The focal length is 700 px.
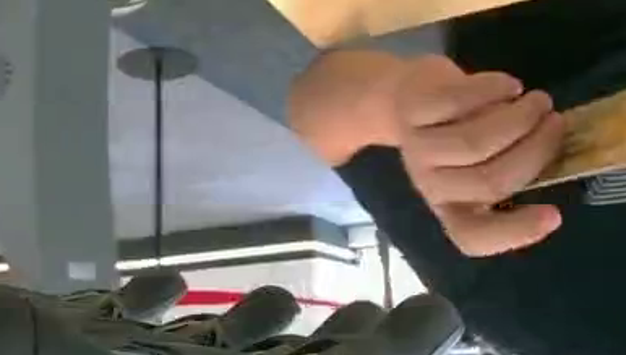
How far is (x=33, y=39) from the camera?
118.1 cm

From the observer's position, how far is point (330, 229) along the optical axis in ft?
19.221

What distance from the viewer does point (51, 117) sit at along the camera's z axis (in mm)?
1190

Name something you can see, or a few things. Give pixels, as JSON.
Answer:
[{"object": "card", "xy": [621, 127]}]

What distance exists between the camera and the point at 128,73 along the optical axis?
253.8cm

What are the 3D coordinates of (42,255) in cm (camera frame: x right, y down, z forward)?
(-44.3, 12.7, 111.2)

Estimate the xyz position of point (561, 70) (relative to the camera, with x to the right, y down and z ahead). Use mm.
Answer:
(252, -110, 744)

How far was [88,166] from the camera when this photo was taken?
4.101 ft

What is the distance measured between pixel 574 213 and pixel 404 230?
0.183 meters

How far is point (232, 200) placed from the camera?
16.591ft

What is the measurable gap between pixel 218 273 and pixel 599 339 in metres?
5.129

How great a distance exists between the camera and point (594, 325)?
71.6 cm

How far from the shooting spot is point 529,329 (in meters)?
0.716
